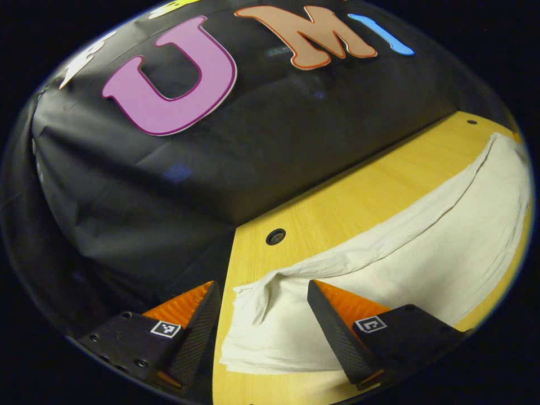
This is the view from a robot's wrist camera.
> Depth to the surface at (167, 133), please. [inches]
~12.4 inches
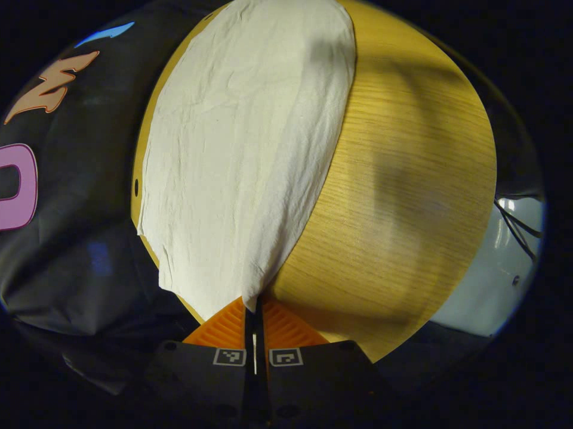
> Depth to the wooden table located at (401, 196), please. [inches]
~3.1 inches
